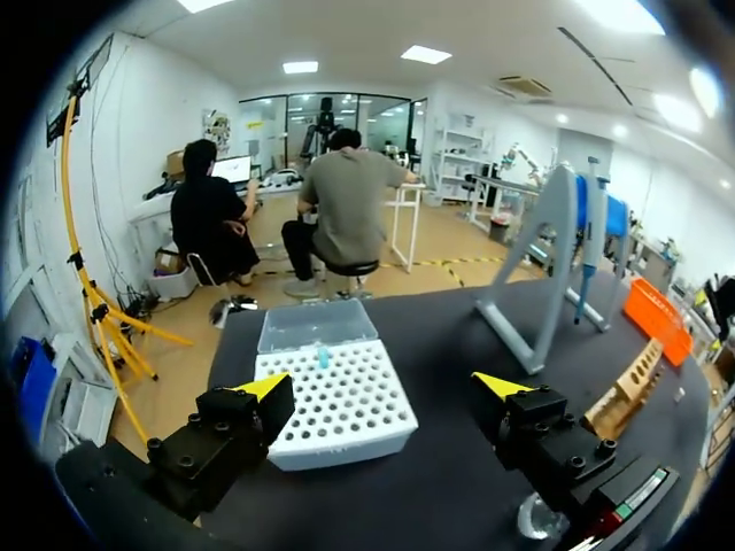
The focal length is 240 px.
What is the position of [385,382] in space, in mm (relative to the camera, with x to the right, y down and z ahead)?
(5, 84, 204)

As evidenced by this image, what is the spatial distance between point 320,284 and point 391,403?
1731 mm

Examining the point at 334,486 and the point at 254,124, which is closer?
the point at 334,486

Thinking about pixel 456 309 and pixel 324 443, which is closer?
pixel 324 443

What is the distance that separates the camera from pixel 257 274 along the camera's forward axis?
1904 millimetres

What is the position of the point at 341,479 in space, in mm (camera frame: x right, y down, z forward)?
(-36, 178, 173)

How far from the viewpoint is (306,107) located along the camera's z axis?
412.8 centimetres

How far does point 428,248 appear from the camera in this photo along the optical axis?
2.518m

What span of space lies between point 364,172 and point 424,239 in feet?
5.458

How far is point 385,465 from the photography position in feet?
0.621

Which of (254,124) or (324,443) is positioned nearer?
(324,443)

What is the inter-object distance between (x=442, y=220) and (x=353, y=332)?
338.9 centimetres

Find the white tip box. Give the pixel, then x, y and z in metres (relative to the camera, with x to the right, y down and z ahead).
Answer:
[334,402], at (-0.037, 0.094, 0.181)

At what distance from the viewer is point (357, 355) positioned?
227mm

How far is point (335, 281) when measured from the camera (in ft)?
6.170

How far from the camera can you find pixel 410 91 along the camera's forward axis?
4.280 meters

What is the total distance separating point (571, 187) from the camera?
20.1 cm

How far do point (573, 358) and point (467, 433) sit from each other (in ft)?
0.826
